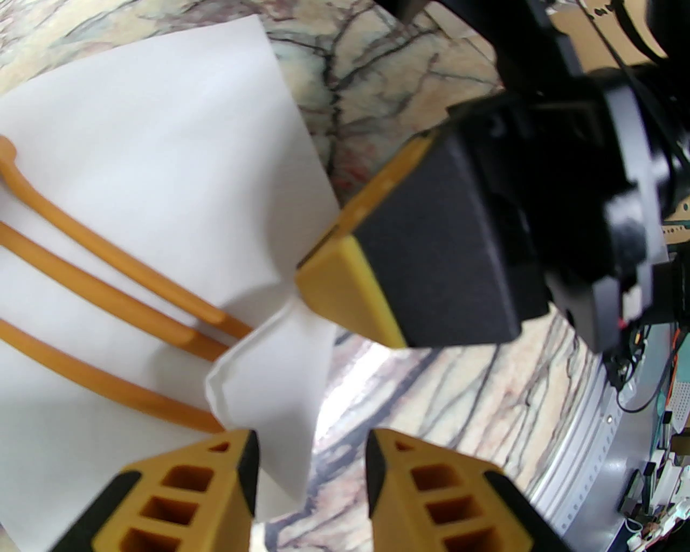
**Question:** Estimate how far from the lens the white napkin at (173, 142) is.
**Answer:** 4.8 inches

**Question:** gripper axis vs the white napkin at (173, 142): inside 2 inches?
**Answer:** nope

